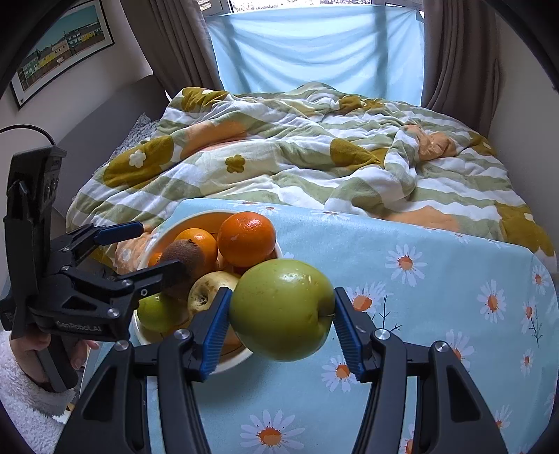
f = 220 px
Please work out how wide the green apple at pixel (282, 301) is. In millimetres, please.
around 50mm
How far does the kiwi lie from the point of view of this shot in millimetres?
around 188mm
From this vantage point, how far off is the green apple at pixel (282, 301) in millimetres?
around 88mm
